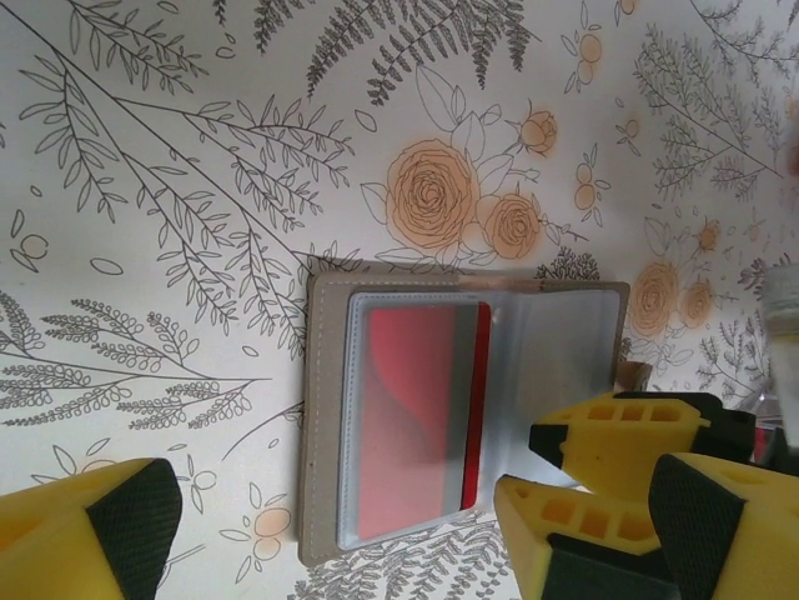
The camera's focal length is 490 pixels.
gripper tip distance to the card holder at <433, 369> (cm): 8.8
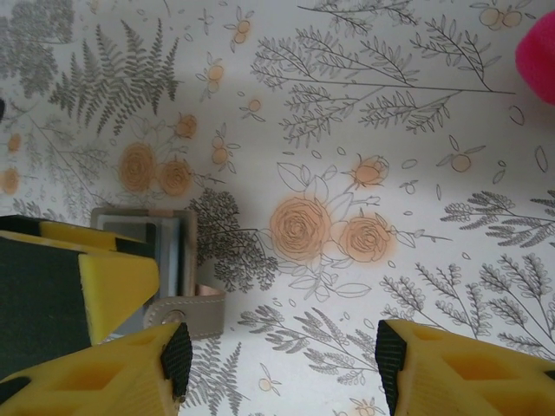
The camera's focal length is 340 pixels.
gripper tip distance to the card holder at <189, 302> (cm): 7.9
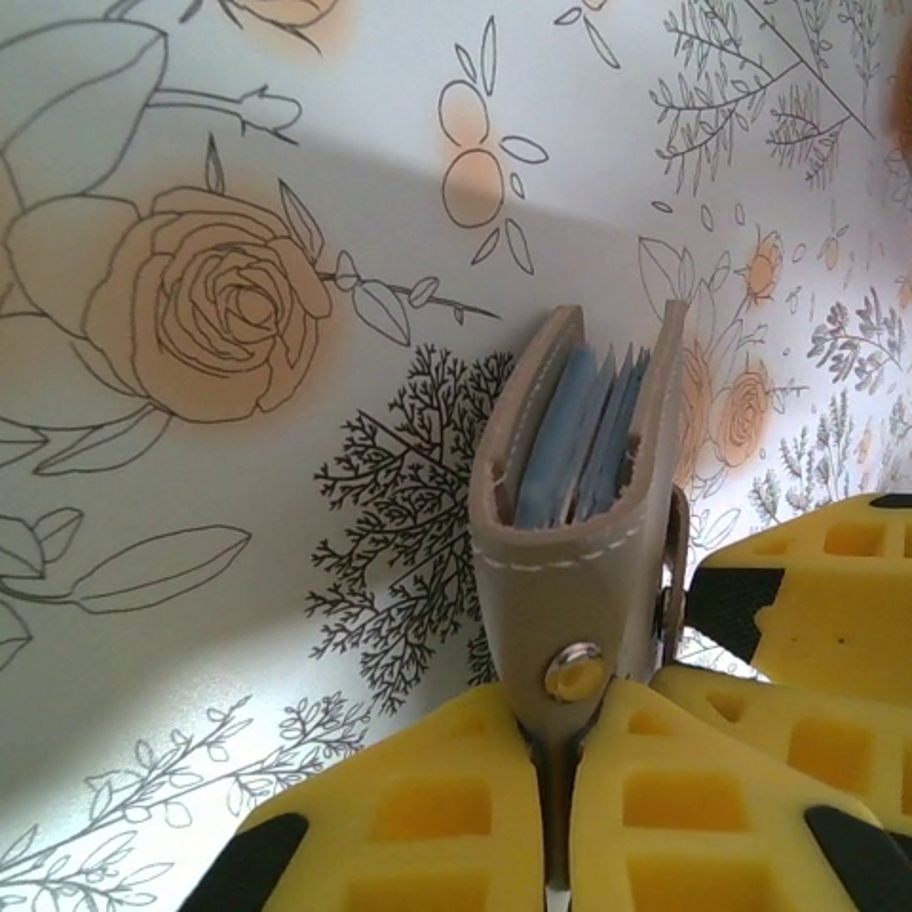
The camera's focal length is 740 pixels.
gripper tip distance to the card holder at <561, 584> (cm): 3.4
